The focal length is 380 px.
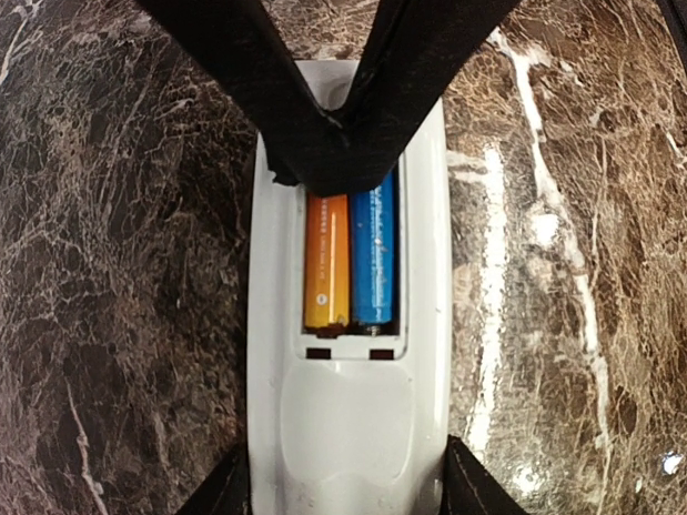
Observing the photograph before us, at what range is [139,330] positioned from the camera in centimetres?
10.1

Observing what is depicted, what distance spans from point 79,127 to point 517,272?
0.157 metres

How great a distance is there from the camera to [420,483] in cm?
7.7

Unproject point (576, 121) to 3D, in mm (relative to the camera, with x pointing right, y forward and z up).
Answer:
(81, 110, 47)

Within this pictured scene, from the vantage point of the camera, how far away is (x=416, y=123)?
0.207ft

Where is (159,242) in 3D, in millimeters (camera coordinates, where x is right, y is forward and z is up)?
(-55, 104, 4)

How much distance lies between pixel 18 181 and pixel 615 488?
24.7 cm

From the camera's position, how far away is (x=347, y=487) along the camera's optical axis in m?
0.075

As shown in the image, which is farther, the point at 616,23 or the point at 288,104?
the point at 616,23

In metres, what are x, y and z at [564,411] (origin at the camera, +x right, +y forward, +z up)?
(0.067, 0.096, -0.047)

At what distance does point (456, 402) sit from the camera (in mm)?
97

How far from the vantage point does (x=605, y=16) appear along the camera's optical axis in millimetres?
118

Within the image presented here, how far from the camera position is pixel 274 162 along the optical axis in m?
0.085

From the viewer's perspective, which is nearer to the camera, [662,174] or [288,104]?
[288,104]

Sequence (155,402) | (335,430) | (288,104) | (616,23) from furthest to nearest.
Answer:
1. (616,23)
2. (155,402)
3. (335,430)
4. (288,104)

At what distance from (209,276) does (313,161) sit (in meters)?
0.053

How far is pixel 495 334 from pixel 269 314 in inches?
2.45

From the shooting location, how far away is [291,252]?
84 millimetres

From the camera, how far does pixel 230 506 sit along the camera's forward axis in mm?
70

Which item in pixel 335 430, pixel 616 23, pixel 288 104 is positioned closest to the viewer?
pixel 288 104

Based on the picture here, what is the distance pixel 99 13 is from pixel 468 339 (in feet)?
0.635

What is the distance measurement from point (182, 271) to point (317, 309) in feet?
0.152
